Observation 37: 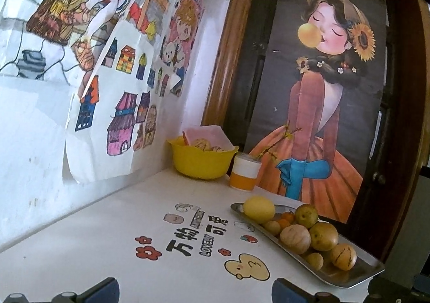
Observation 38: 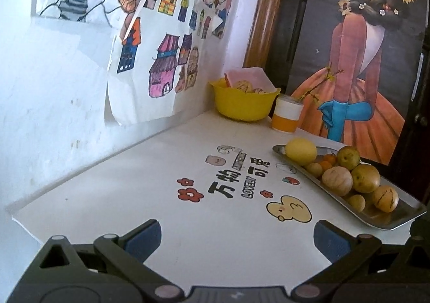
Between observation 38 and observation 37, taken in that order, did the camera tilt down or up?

Up

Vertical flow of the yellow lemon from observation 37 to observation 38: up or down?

Up

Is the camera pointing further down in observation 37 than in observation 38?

No

